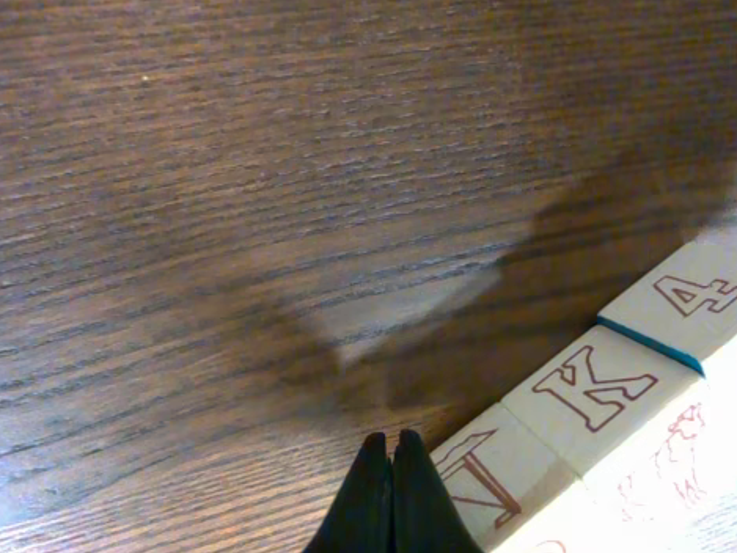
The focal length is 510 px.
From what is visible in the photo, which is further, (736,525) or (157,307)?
(736,525)

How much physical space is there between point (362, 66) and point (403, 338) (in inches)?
2.09

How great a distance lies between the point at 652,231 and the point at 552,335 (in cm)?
3.5

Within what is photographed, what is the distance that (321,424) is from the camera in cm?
10.5

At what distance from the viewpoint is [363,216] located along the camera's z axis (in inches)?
3.85

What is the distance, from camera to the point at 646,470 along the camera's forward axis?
0.092 metres

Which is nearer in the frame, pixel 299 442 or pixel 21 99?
pixel 21 99

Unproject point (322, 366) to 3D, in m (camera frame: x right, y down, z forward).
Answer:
(-0.009, 0.018, 0.103)

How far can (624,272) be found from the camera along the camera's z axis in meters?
0.118

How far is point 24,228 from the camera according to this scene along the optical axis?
0.275ft

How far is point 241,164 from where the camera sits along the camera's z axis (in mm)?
90

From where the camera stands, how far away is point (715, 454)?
96mm

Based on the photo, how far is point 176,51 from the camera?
3.29 inches

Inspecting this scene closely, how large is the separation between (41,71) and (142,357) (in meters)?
0.048

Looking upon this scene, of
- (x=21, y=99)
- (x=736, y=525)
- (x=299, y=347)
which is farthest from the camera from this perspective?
(x=736, y=525)

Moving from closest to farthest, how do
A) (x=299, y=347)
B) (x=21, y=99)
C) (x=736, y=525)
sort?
(x=21, y=99) → (x=299, y=347) → (x=736, y=525)

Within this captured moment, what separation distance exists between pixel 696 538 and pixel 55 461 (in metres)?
0.171

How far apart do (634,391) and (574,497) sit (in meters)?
0.024

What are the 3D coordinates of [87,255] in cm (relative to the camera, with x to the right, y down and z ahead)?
(-4.7, -0.4, 8.7)

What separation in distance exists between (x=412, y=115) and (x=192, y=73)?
0.039 metres

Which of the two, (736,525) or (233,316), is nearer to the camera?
(233,316)

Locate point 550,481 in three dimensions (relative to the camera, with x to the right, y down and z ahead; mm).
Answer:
(33, 38, 91)

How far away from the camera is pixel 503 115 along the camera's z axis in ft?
0.330
